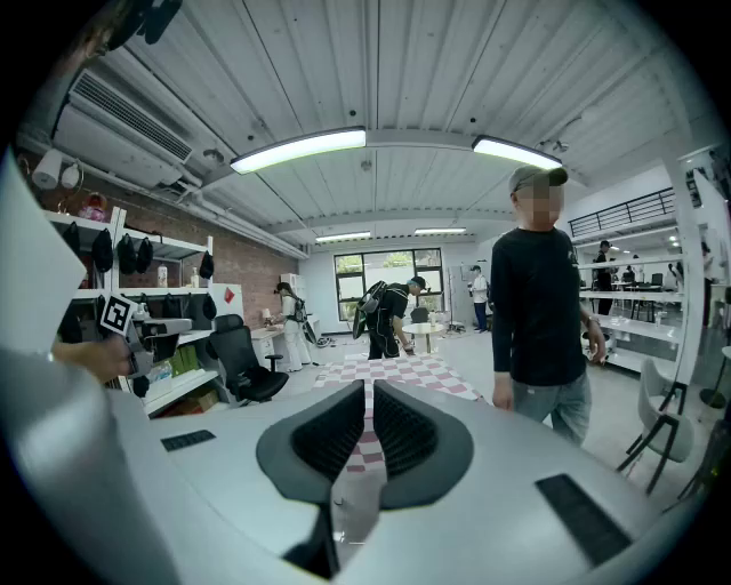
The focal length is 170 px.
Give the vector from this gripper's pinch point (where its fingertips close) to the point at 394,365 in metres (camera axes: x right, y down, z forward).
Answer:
(0.220, 0.460, 1.151)

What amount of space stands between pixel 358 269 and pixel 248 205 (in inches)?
153.64

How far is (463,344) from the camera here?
13.027ft

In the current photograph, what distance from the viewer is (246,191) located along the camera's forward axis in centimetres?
236.0

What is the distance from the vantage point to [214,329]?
165.6 cm

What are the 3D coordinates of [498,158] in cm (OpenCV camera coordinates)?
(199.6, -210.1, 182.7)

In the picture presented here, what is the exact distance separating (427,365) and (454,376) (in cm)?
23.8

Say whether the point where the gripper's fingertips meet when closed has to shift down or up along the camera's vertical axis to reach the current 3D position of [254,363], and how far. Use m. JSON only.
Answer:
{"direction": "down", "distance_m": 0.826}

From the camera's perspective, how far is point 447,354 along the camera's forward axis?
3.51m

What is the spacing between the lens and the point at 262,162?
4.446 feet

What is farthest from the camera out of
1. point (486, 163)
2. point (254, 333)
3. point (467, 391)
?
point (254, 333)

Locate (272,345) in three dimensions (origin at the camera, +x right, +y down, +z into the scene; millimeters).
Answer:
(-1839, 949, 3106)

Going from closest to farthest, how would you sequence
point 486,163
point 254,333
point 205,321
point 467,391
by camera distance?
1. point 467,391
2. point 205,321
3. point 486,163
4. point 254,333

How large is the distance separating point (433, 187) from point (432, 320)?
2482 mm

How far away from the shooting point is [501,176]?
2262mm

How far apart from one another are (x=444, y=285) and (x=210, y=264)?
6.36m

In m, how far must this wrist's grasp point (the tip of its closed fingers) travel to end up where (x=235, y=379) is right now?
2.24

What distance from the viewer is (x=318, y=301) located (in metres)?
6.17

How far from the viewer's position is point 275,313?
4.44m

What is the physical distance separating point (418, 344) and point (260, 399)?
3.89 metres

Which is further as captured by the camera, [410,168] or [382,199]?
[382,199]

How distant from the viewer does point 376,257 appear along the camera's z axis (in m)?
6.02

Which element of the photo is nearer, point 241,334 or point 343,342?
point 241,334

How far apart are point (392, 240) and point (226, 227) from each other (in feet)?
16.13

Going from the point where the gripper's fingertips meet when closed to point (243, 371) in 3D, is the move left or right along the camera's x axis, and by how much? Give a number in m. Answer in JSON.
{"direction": "left", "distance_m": 1.497}

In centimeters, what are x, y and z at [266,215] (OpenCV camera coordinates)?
(-221.8, -182.1, 335.9)

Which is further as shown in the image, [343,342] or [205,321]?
[343,342]
